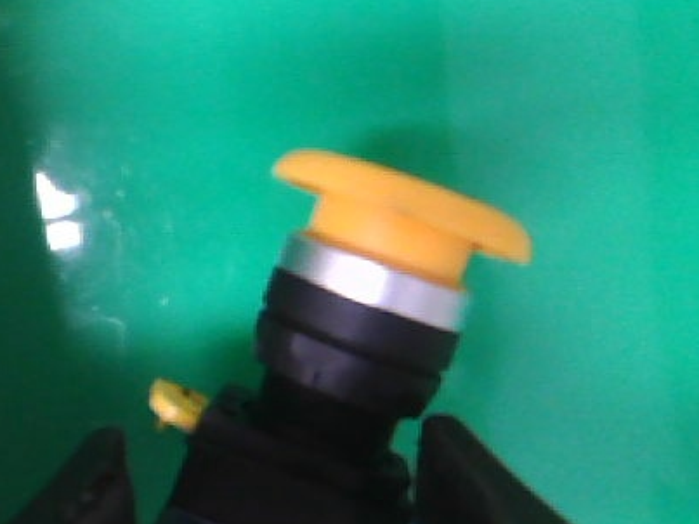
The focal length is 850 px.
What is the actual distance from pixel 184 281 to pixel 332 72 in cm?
4.8

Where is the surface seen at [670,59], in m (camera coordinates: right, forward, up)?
(0.063, 0.177, 0.040)

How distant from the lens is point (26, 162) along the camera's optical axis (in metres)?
0.149

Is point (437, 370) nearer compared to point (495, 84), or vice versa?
point (437, 370)

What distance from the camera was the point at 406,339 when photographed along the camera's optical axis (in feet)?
0.362

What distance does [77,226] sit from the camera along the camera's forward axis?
0.499ft

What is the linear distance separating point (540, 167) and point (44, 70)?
0.096 meters

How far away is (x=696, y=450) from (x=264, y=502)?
0.113 metres

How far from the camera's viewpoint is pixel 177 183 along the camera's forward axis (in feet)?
0.510

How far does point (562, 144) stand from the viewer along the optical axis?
0.569ft

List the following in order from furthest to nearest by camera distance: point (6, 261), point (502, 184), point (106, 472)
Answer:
point (502, 184)
point (6, 261)
point (106, 472)

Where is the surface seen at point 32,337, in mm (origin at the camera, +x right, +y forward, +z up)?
(-58, 152, -14)

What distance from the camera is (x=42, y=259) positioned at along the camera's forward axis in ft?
0.496

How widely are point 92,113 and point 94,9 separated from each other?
0.72 inches

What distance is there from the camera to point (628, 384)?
0.592 ft

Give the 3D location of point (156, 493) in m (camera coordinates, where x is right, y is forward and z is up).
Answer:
(-0.021, 0.092, -0.025)

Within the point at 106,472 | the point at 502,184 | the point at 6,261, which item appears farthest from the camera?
the point at 502,184

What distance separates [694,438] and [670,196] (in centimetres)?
5.0

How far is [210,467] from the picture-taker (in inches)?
4.24

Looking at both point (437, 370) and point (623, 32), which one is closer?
point (437, 370)

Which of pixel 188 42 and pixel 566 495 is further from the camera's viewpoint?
pixel 566 495

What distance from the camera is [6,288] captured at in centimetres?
15.0
